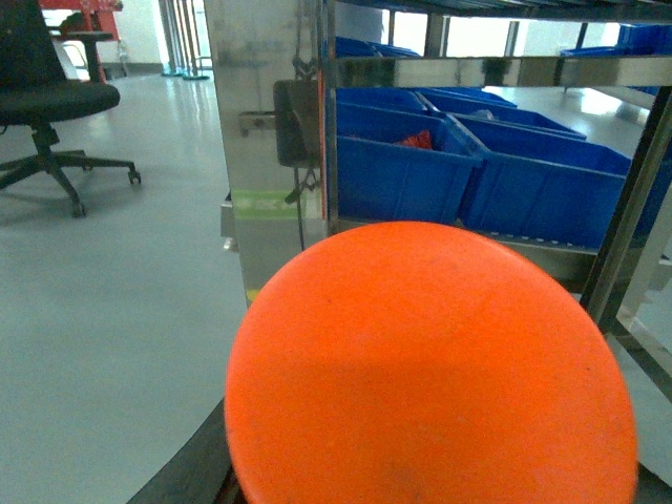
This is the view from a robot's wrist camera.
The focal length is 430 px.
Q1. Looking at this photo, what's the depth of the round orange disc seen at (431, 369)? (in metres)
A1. 0.067 meters

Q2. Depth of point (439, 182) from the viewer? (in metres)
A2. 0.845 meters

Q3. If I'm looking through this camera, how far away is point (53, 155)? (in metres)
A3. 1.714 meters

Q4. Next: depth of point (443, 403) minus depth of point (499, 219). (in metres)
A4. -0.841 meters

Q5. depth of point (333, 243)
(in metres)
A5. 0.085 meters

